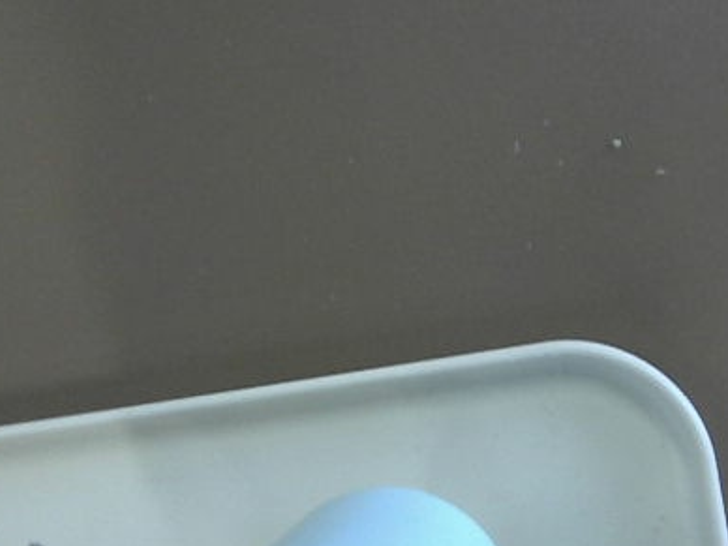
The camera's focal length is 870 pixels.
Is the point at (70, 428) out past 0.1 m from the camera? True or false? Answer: true
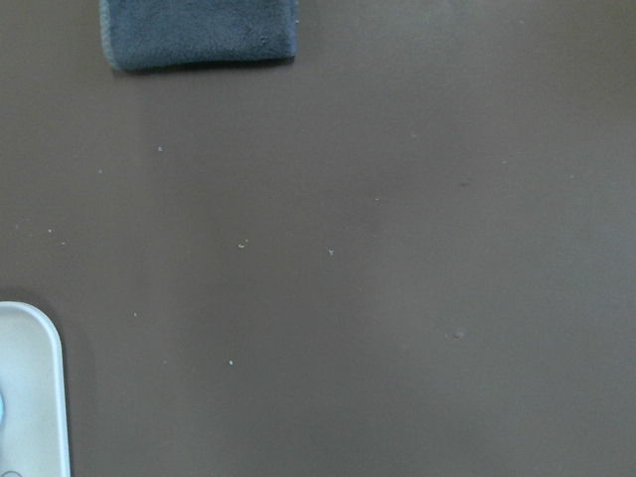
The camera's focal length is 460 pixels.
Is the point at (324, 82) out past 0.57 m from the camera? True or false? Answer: false
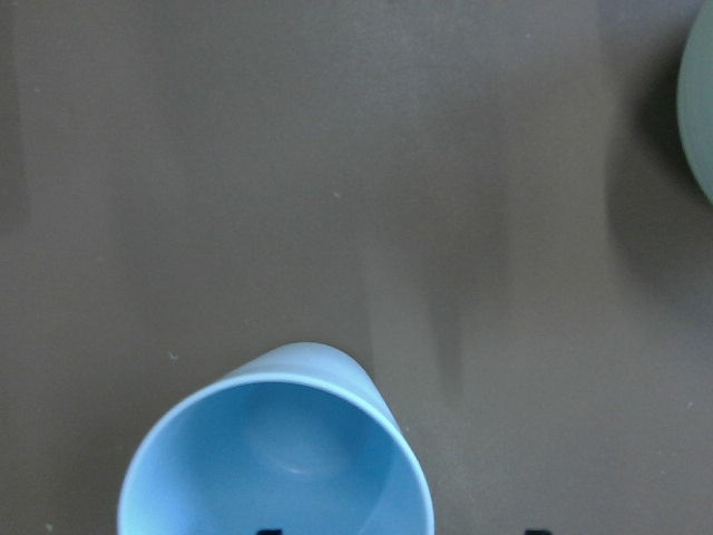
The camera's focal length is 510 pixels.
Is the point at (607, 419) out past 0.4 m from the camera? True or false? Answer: false
